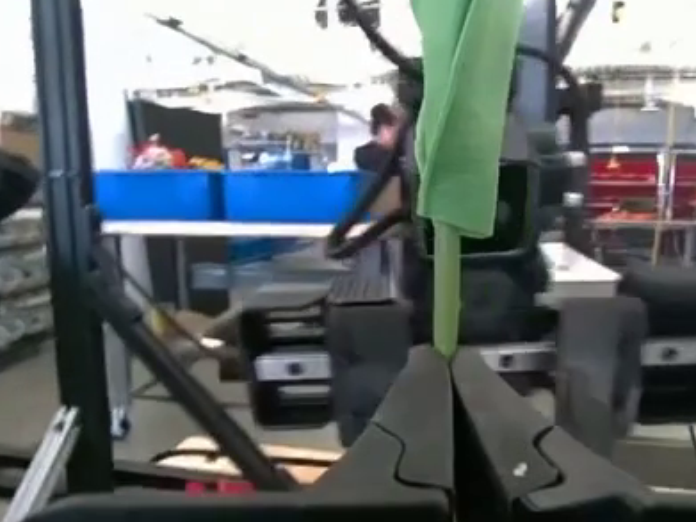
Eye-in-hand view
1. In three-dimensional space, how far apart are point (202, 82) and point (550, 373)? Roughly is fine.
Somewhere around 497 cm.
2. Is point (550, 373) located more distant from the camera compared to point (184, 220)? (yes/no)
No.
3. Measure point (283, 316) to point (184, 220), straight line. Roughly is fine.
Around 211 cm, point to point.
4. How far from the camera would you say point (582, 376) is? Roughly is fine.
About 20 cm.
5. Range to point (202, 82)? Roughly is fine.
That's 479 cm.
